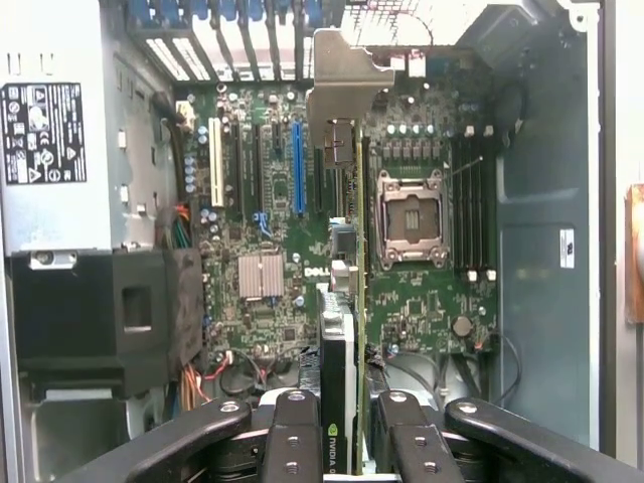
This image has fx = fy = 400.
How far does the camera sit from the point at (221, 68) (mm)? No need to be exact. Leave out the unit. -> 367
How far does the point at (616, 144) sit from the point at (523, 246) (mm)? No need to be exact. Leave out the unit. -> 127
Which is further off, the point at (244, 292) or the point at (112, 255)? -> point at (244, 292)
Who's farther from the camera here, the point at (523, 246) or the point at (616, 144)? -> point at (523, 246)
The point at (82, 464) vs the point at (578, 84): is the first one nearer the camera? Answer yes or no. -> No.
